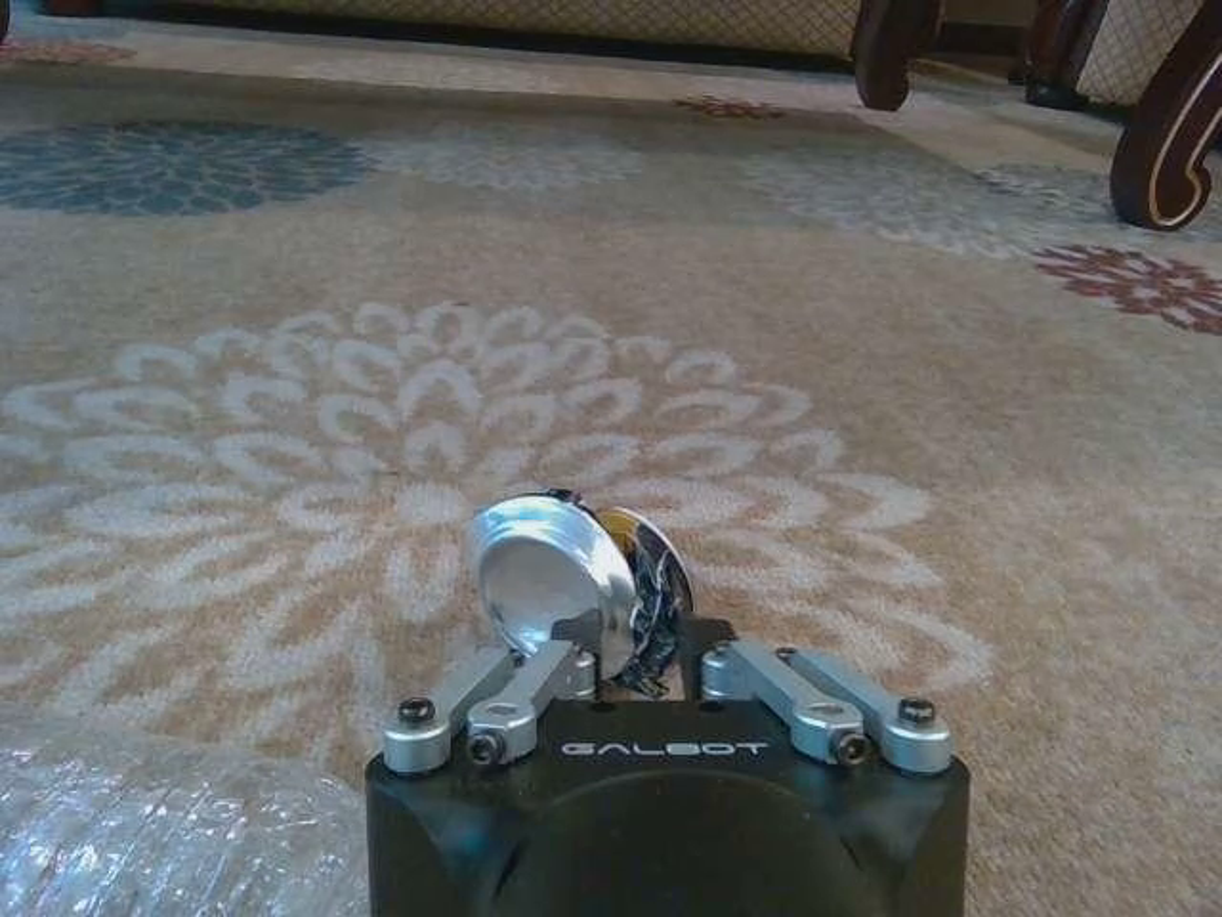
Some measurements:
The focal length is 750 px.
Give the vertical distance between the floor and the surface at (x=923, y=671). About 0 millimetres.
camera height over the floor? About 205 millimetres.
